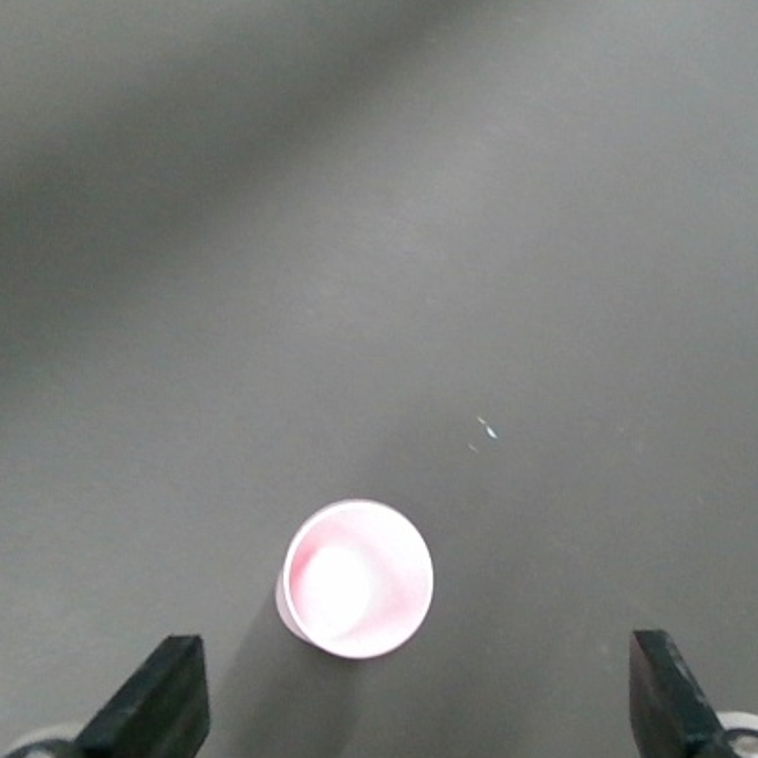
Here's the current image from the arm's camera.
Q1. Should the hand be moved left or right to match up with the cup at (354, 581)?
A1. left

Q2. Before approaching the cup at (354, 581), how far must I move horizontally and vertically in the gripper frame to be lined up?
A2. Left: 53 mm, down: 57 mm

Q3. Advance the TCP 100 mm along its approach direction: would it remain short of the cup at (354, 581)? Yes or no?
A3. Yes

